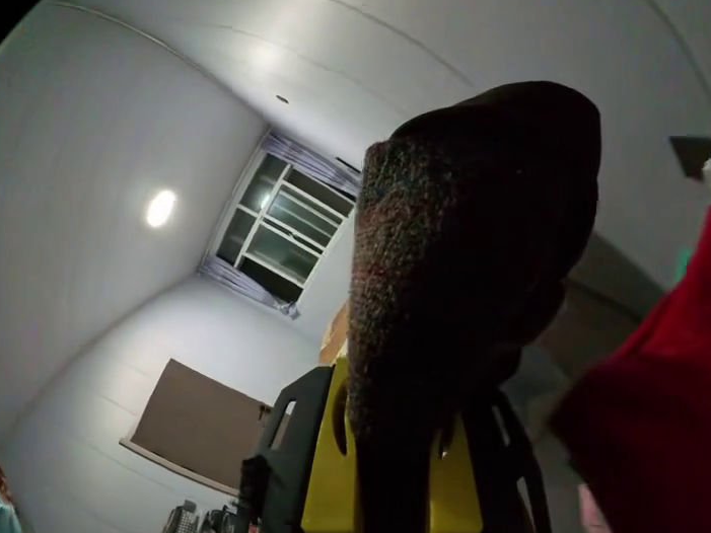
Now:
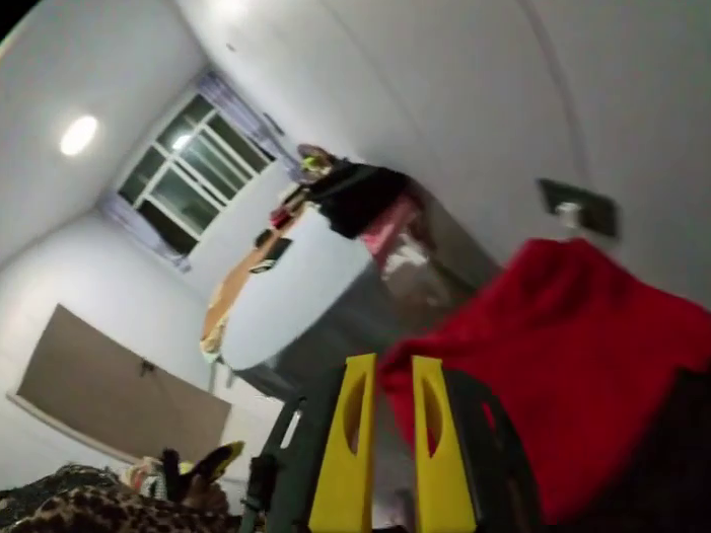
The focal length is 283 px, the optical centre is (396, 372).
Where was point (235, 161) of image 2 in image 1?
[322, 209]
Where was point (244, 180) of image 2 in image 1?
[335, 225]
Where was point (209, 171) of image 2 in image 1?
[299, 223]
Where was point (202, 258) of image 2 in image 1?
[308, 304]
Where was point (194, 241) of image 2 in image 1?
[299, 289]
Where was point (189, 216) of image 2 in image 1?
[290, 267]
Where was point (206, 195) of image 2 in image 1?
[301, 244]
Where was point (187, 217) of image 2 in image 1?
[288, 268]
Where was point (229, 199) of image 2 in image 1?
[324, 245]
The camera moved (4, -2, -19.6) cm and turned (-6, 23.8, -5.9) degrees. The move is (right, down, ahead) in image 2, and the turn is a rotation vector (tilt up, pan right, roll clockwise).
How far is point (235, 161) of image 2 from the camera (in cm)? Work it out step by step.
Same point in image 1: (322, 209)
Lens distortion: too large to triangulate
Depth ≈ 339.8 cm
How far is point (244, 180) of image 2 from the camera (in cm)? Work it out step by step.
Same point in image 1: (335, 225)
Lens distortion: too large to triangulate
Depth ≈ 366.3 cm
